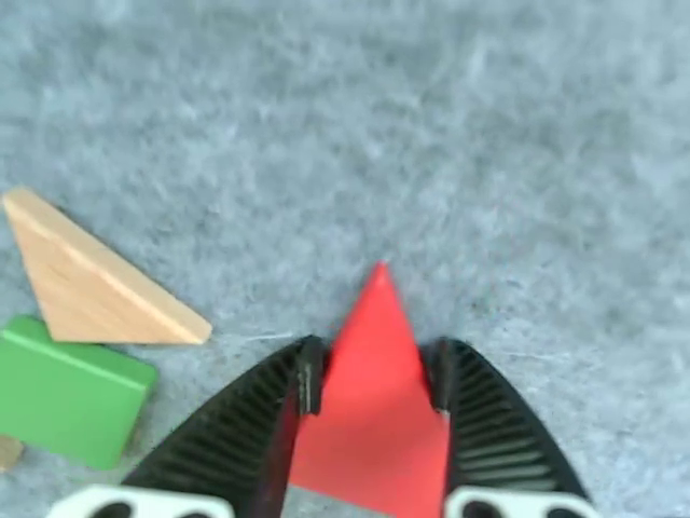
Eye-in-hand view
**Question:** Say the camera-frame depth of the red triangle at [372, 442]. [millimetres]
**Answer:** 121

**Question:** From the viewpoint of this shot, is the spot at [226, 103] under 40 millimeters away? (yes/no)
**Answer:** no

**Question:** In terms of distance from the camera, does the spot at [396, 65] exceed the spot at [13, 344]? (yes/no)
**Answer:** no

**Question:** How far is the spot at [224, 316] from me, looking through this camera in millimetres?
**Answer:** 116

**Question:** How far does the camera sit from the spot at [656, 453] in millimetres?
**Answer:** 133

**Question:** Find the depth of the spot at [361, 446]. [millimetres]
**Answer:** 122

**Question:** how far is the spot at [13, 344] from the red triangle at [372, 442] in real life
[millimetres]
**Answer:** 87

